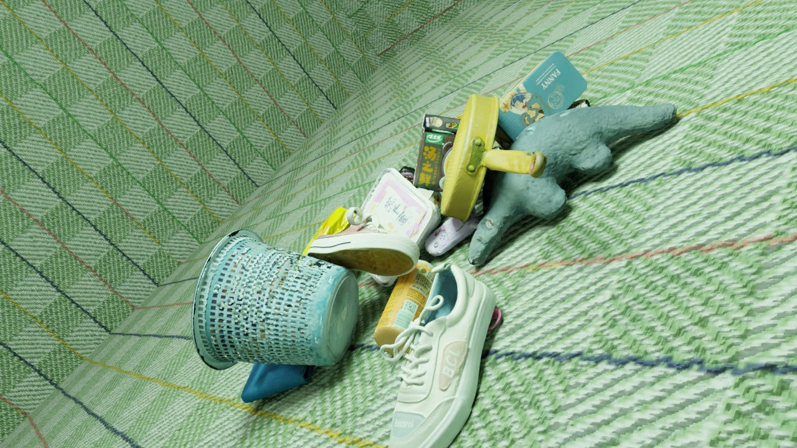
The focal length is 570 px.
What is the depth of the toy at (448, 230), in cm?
93.9
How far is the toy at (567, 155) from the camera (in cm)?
83.0
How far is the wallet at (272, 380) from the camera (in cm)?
96.8
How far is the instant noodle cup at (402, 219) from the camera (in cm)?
98.6
